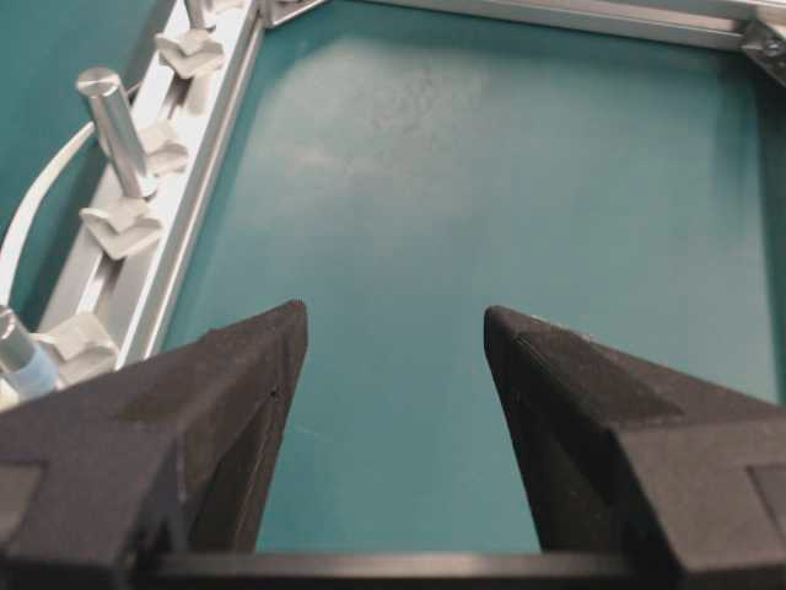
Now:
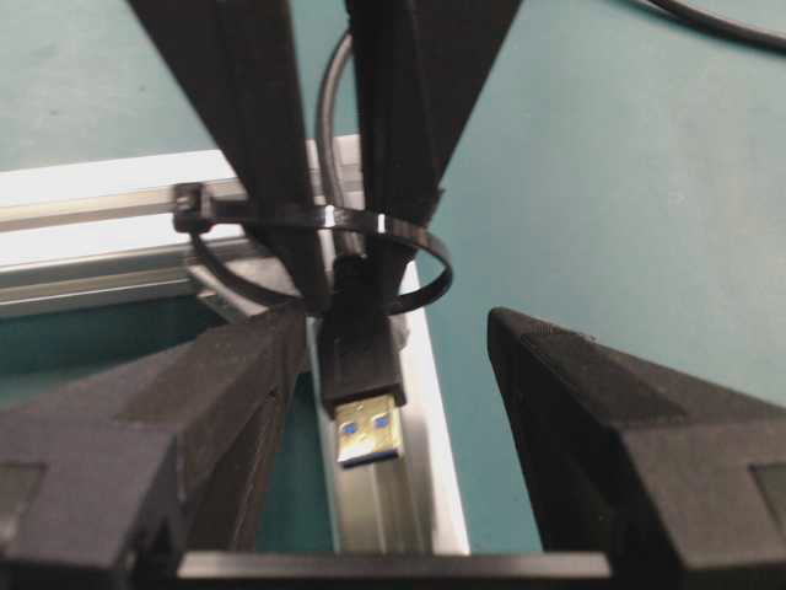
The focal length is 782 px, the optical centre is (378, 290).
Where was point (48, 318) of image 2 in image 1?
[637, 43]
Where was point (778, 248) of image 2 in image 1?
out of view
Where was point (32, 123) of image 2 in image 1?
out of view
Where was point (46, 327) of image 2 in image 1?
[636, 47]
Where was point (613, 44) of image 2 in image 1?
out of view
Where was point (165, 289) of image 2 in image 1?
[721, 39]
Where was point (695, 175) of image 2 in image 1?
out of view
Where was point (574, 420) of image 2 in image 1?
on the gripper
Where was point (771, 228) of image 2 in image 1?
out of view
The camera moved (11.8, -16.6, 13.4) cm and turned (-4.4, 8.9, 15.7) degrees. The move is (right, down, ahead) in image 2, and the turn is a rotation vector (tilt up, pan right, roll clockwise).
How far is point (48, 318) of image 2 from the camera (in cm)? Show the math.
Match in image 1: (637, 43)
Lens distortion: small
With the camera's turn undone = (637, 43) rotated by (4.4, -8.9, -15.7) degrees = (432, -60)
Parallax in x = 432 − 48 = 384 px
Pixels from centre = 432 − 378 = 54 px
Depth = (focal length × move right − pixels from centre × move ahead) / parallax = (782 × 11.8 − 54 × 13.4) / 384 = (9227.6 − 723.6) / 384 = 8504 / 384 = 22.1 cm
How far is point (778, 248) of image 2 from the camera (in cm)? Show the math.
Match in image 1: out of view, so can't triangulate
Depth ≈ 24.3 cm
